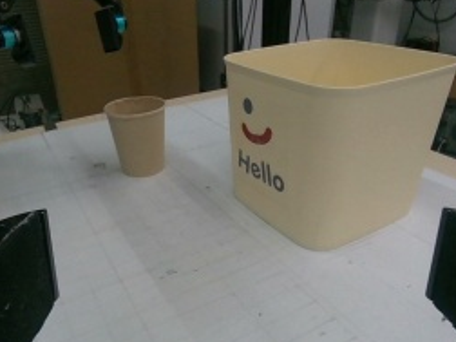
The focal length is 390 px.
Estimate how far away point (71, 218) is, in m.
0.407
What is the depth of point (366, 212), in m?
0.339
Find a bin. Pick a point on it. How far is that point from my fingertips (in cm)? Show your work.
Where the fingertips would meet: at (229, 230), depth ≈ 11.2 cm
Bin: at (335, 100), depth ≈ 26.9 cm
Ahead = object depth - fingertip depth = 26.9 - 11.2 = 15.7 cm
Right of the fingertips ≈ 8.5 cm
Down from the fingertips ≈ -8.0 cm
Distance = sqrt(ahead^2 + right^2 + down^2) = sqrt(15.7^2 + 8.5^2 + (-8.0)^2) = 19.6 cm
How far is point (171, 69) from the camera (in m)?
2.013
